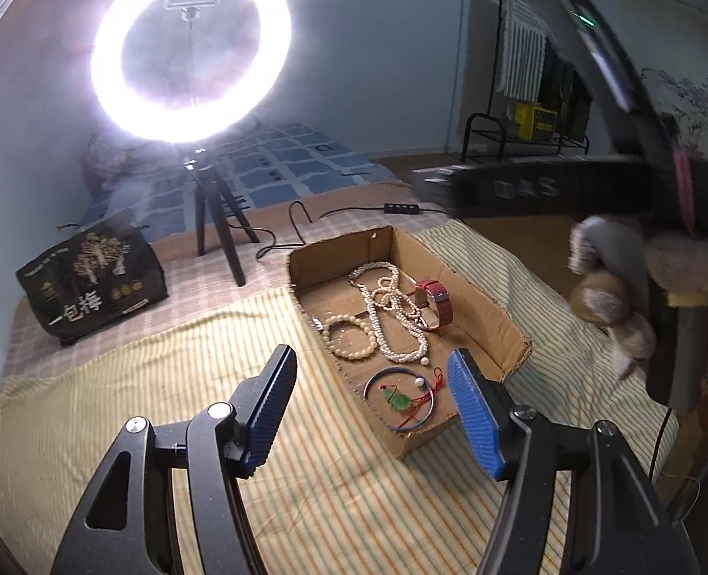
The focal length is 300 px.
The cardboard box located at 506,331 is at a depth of 11.5 inches.
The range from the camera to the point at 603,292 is 4.3 inches.
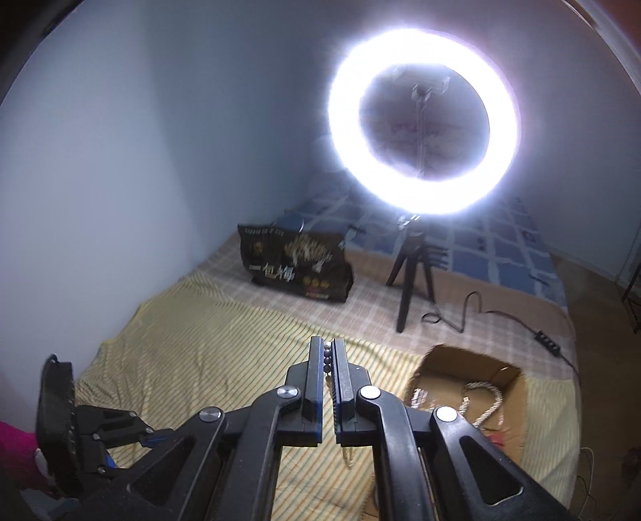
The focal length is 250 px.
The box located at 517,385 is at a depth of 10.1 inches.
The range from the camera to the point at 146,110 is 14.1 inches.
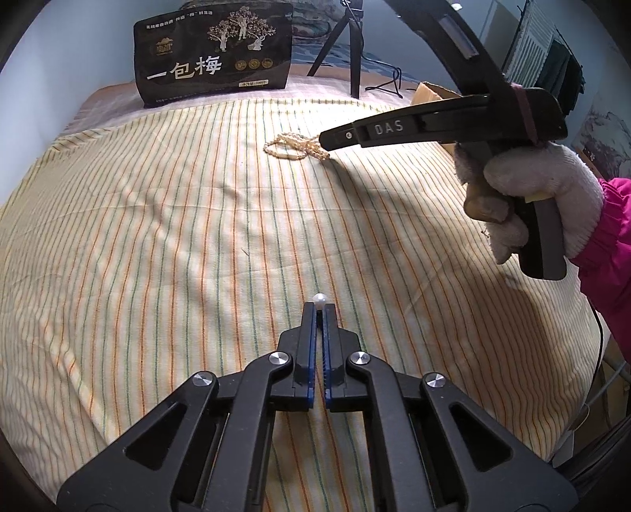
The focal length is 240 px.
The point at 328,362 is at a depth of 3.1 inches.
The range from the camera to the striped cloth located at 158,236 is 5.4 inches.
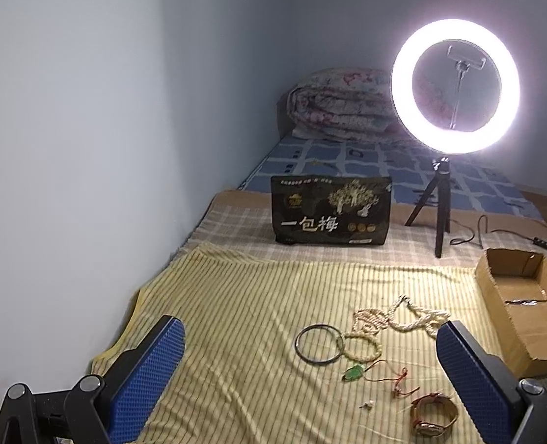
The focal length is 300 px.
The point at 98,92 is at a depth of 14.4 inches.
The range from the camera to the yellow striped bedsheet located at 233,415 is 12.7 inches.
